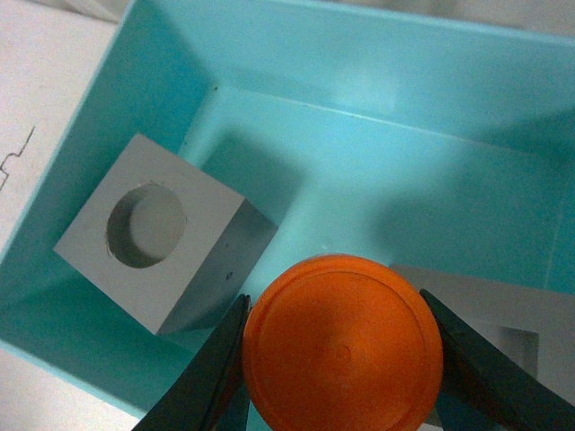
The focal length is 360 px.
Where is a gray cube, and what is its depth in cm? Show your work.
Location: (168, 241)
Edges: (120, 305), (211, 178)
Size in pixels = √((211 - 120)² + (305 - 178)²) = 156 px
Physical size ≈ 8.9 cm
Depth = focal length × physical size / size in pixels = 360 × 8.9 / 156 = 20.5 cm
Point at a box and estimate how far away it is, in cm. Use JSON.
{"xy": [393, 138], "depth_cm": 28.2}
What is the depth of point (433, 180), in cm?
26.8
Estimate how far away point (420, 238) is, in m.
0.259
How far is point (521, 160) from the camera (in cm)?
25.9
